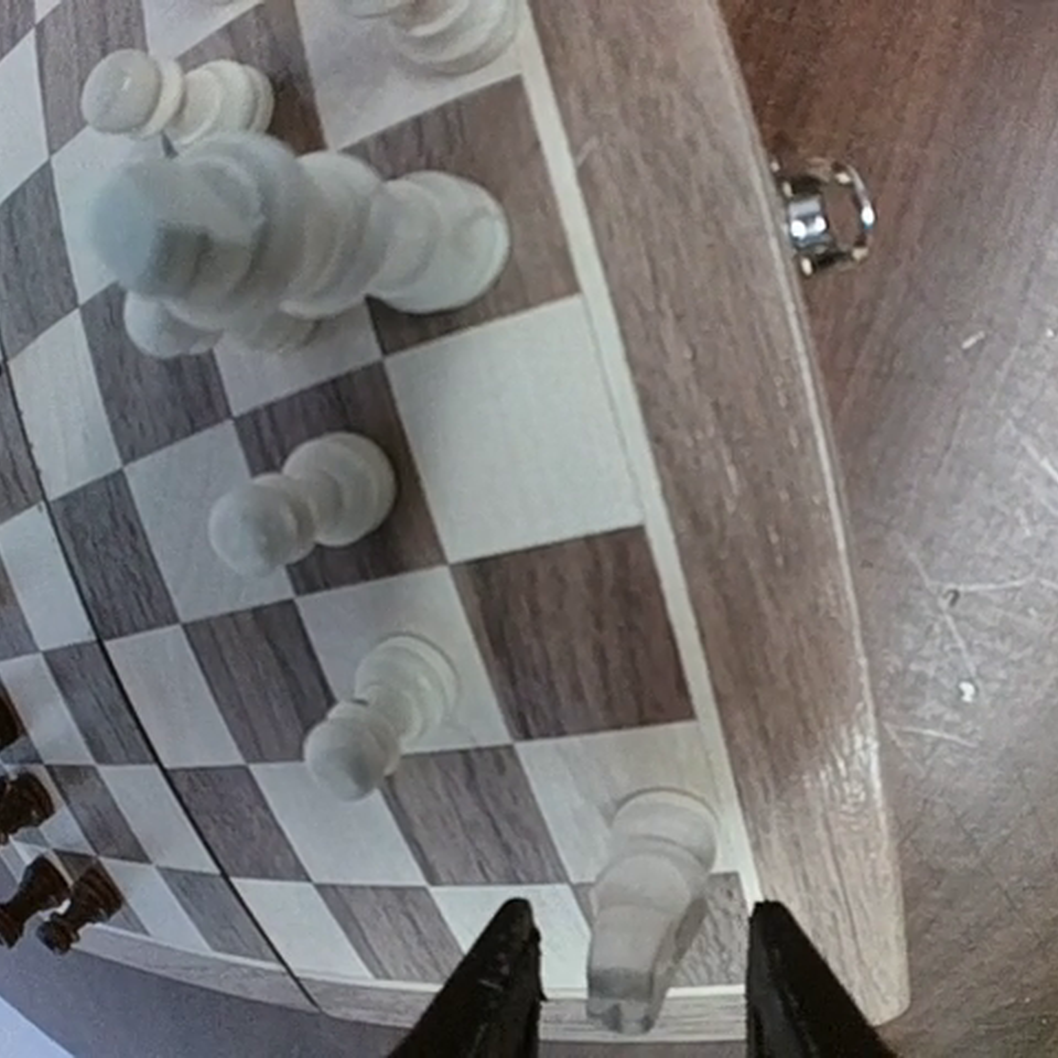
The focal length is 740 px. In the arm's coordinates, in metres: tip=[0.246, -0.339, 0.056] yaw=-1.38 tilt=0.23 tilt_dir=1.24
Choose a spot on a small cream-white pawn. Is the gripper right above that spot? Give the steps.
Small cream-white pawn: pixel (139, 93)
Where the gripper would land: (646, 936)
Offset right in the image: about -0.062 m
Offset up in the image: about 0.113 m
Image right, in the arm's axes = (cos(yaw), sin(yaw)) = (cos(-1.38), sin(-1.38)) = (0.190, -0.982)
Image up, in the arm's axes = (-sin(yaw), cos(yaw)) = (0.982, 0.190)
Move = offset right * image right + offset up * image up = -0.062 * (0.190, -0.982) + 0.113 * (0.982, 0.190) = (0.099, 0.082) m
New position = tip + move = (0.246, -0.339) + (0.099, 0.082) = (0.345, -0.257) m
Length of the move = sqrt(0.099^2 + 0.082^2) = 0.129 m
Lined up (within 0.02 m)? 0.129 >= 0.02, so no
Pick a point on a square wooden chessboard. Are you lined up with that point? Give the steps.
Square wooden chessboard: pixel (613, 538)
Where the gripper would land: (646, 936)
Offset right in the image: about -0.010 m
Offset up in the image: about 0.051 m
Image right, in the arm's axes = (cos(yaw), sin(yaw)) = (cos(-1.38), sin(-1.38)) = (0.190, -0.982)
Image up, in the arm's axes = (-sin(yaw), cos(yaw)) = (0.982, 0.190)
Move = offset right * image right + offset up * image up = -0.010 * (0.190, -0.982) + 0.051 * (0.982, 0.190) = (0.048, 0.020) m
New position = tip + move = (0.246, -0.339) + (0.048, 0.020) = (0.294, -0.319) m
Length of the move = sqrt(0.048^2 + 0.020^2) = 0.052 m
Lined up (within 0.02 m)? 0.052 >= 0.02, so no
